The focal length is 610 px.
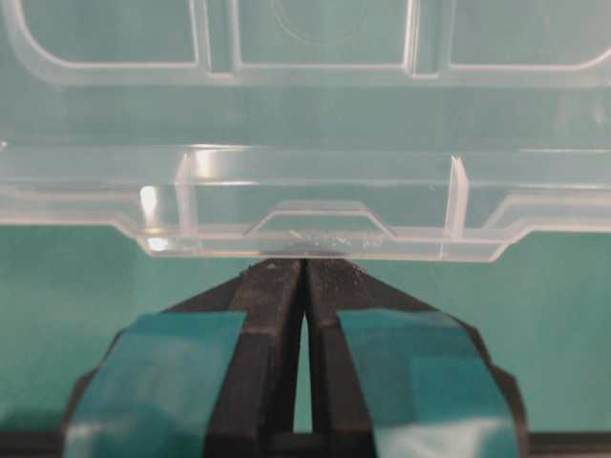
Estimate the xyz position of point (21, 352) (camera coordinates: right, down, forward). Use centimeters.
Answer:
(-14.5, 6.8, 32.1)

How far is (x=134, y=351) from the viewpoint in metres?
0.077

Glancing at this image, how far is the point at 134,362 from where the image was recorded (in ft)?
0.246

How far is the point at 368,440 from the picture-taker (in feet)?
0.216

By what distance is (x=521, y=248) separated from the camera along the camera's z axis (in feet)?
1.002

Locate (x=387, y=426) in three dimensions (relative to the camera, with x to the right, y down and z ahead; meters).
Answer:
(0.010, 0.022, 0.065)

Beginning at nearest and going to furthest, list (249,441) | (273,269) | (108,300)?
1. (249,441)
2. (273,269)
3. (108,300)

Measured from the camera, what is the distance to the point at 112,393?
6.9 centimetres

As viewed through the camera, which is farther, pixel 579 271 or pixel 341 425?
pixel 579 271

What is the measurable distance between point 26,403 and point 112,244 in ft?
0.382

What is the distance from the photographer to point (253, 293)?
0.338 feet

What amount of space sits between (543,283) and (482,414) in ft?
0.896

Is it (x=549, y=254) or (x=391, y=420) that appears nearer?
(x=391, y=420)

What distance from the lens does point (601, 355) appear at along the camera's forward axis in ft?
1.106

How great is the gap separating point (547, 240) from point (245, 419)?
0.272 m

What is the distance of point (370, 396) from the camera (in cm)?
7.0

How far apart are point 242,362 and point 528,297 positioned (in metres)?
0.275

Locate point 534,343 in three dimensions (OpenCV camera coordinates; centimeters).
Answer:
(13.1, 6.5, 33.1)

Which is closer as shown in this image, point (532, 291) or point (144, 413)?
point (144, 413)

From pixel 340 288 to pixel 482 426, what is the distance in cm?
4.5

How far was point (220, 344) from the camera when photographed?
3.15 inches

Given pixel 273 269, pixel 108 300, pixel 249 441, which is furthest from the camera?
pixel 108 300

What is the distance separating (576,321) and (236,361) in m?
0.297
